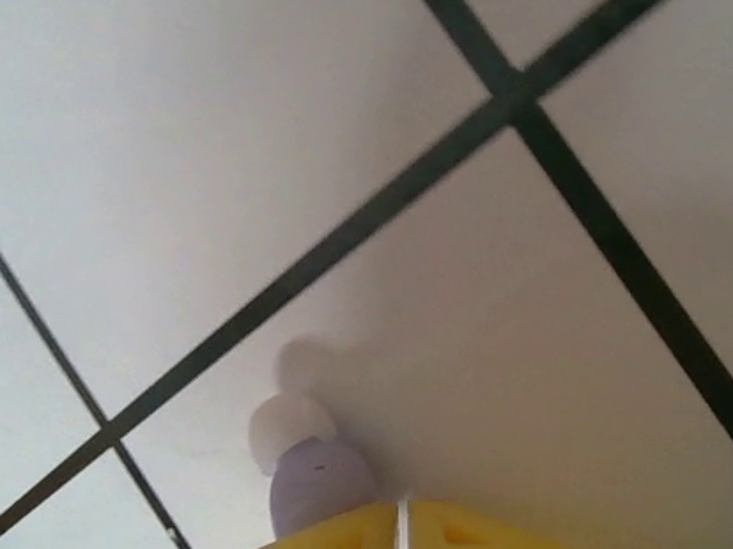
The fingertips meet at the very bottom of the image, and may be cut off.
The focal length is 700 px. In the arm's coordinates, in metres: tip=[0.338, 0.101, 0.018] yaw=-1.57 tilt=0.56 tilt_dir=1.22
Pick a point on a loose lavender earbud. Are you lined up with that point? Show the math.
Loose lavender earbud: pixel (316, 491)
Where the gripper would land: (428, 512)
Gap right in the image ~ -0.011 m
Gap up in the image ~ 0.006 m
Image right, in the arm's axes = (cos(yaw), sin(yaw)) = (cos(-1.57), sin(-1.57)) = (0.001, -1.000)
Image up, in the arm's axes = (-sin(yaw), cos(yaw)) = (1.000, 0.001)
Move = gap right * image right + gap up * image up = -0.011 * (0.001, -1.000) + 0.006 * (1.000, 0.001) = (0.006, 0.011) m
New position = tip + move = (0.338, 0.101) + (0.006, 0.011) = (0.344, 0.112) m
Distance to move = sqrt(0.006**2 + 0.011**2) = 0.013 m
Lined up (within 0.02 m)? 0.013 < 0.02, so yes
